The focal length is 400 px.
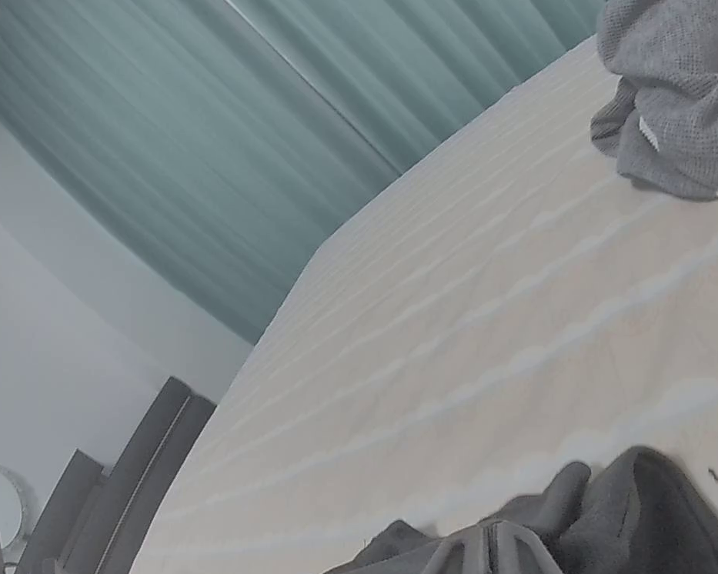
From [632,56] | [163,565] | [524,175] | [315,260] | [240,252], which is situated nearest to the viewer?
[632,56]

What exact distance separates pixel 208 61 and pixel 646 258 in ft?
6.147

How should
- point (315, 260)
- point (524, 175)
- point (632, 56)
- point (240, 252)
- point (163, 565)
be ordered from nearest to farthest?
1. point (632, 56)
2. point (524, 175)
3. point (163, 565)
4. point (315, 260)
5. point (240, 252)

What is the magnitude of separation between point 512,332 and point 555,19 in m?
1.332

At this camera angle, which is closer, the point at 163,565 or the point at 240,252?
the point at 163,565

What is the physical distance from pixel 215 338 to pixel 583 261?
267.5 centimetres

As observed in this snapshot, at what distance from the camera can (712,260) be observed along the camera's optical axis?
0.508 feet

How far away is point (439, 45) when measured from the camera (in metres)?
1.266

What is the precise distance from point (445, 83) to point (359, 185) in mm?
572

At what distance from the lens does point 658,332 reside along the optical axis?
15.8 cm

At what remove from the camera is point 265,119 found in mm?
1700

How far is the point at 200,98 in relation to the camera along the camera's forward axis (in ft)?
5.673

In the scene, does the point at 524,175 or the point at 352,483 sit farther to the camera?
the point at 524,175

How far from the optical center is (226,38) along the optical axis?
1.515 metres

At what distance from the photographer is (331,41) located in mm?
1391

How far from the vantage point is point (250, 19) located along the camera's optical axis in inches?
56.22

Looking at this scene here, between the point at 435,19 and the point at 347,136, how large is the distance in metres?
0.566

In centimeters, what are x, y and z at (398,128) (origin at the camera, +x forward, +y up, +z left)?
(150.6, 60.9, -13.0)

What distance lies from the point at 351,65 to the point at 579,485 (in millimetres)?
1577

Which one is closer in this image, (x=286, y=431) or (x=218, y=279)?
(x=286, y=431)

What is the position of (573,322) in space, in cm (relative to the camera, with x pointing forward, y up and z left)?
(21.5, -2.0, -12.8)

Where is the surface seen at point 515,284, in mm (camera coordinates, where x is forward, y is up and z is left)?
(298, 3, -122)

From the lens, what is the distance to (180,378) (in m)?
2.386
